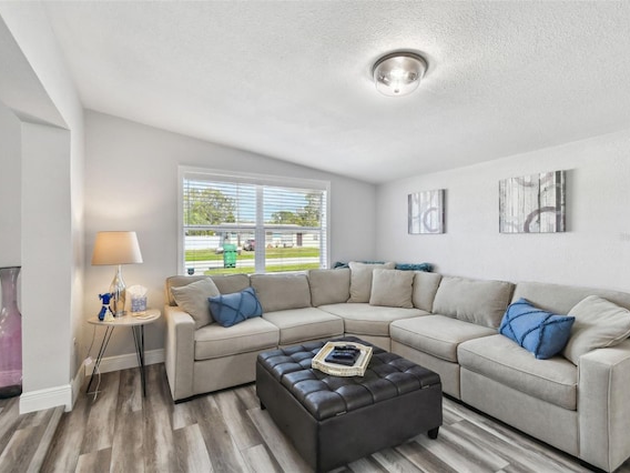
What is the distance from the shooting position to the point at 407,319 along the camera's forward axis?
318 centimetres

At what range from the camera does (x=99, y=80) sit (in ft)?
8.08

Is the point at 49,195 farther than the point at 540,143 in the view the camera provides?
No

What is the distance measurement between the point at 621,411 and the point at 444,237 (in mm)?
2214

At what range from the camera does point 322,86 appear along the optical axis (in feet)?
7.44

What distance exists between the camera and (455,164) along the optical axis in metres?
3.58

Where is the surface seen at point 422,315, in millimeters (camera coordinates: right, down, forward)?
(1088, 810, 3347)

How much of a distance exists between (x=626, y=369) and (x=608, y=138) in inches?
67.6

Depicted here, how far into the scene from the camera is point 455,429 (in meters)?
2.20

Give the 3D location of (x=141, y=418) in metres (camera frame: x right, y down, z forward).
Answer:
(-1.24, 1.30, 2.27)

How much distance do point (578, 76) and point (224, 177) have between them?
3.15 m

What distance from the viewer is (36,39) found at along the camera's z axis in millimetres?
1578

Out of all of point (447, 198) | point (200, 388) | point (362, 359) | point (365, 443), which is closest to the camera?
point (365, 443)

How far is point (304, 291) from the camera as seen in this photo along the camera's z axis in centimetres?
373

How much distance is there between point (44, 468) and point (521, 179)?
13.4 feet

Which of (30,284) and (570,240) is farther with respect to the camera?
(570,240)

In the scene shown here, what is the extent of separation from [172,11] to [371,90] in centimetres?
130

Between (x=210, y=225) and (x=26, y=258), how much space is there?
67.5 inches

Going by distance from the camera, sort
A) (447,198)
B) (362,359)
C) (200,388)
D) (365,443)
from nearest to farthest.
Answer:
(365,443), (362,359), (200,388), (447,198)

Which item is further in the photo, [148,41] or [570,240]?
[570,240]

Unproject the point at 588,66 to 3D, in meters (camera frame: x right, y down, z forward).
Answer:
(1.50, -0.93, 1.83)

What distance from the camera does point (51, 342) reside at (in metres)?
2.24

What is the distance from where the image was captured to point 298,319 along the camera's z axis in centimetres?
315
